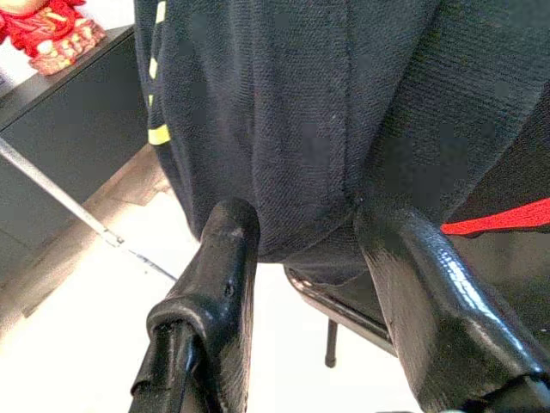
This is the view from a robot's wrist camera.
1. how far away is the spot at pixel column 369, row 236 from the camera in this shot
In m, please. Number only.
0.088
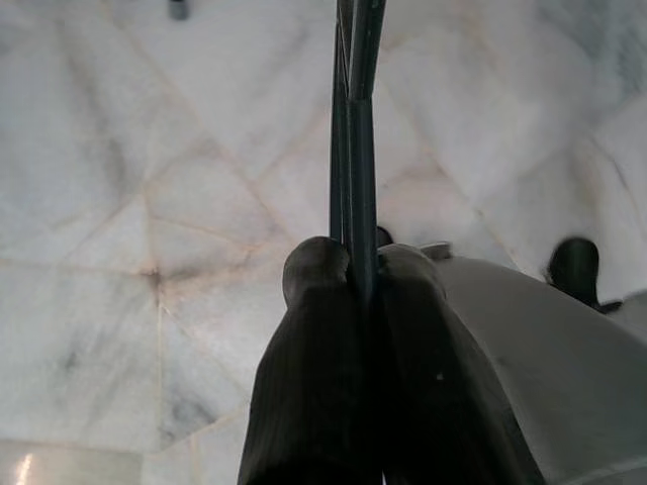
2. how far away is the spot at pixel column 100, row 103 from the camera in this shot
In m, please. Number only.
0.646
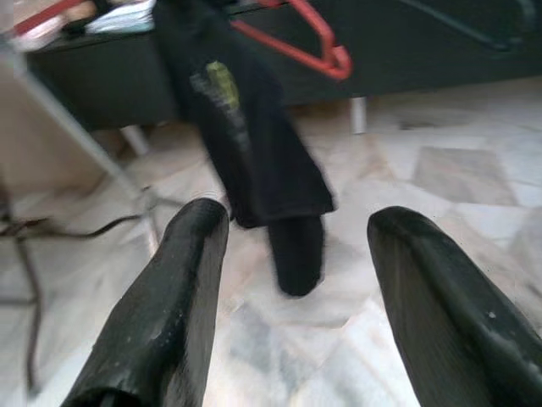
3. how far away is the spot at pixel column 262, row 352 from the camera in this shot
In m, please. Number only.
0.815
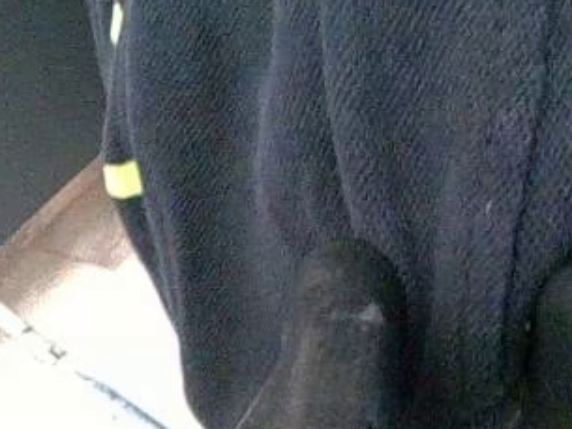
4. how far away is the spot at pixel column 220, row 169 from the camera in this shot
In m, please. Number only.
0.137
